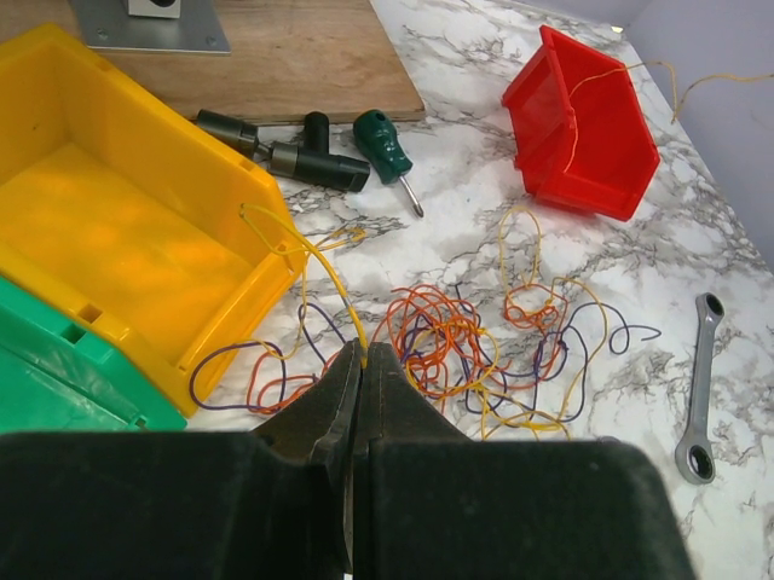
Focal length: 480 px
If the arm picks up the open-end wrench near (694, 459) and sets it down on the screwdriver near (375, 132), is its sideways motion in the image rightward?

No.

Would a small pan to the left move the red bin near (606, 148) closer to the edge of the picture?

Yes.

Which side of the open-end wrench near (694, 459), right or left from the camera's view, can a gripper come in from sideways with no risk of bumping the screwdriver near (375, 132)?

Right.

